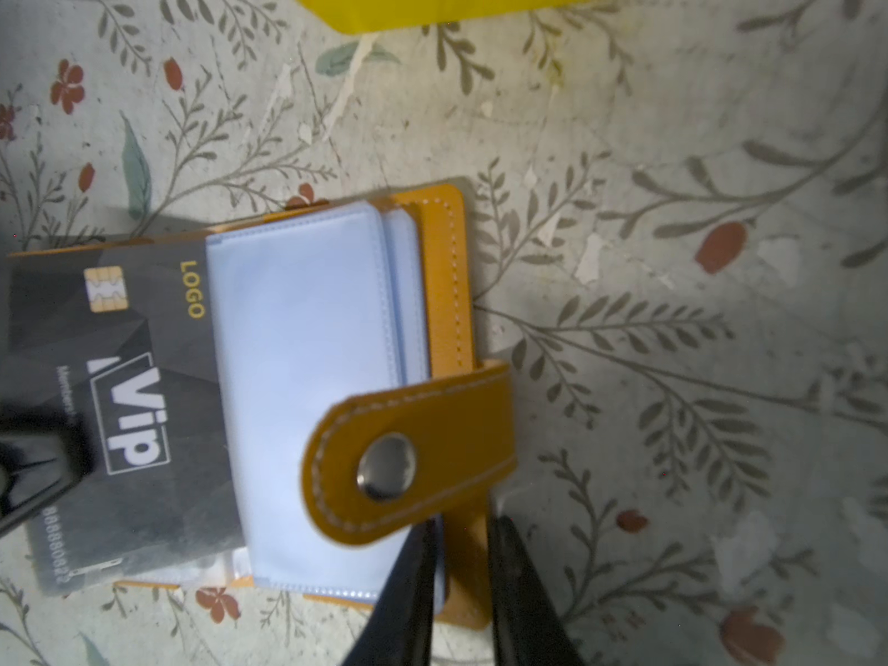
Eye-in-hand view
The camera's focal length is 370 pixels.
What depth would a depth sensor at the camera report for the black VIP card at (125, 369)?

10.3 cm

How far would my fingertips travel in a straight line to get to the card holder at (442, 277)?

6.2 cm

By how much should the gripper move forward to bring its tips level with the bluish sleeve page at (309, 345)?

2.2 cm

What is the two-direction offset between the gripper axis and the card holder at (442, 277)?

0.4 cm to the left, then 5.6 cm up

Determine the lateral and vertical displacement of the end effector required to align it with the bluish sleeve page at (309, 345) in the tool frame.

3.9 cm to the left, then 4.0 cm up

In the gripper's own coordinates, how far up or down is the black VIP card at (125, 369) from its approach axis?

3.1 cm up

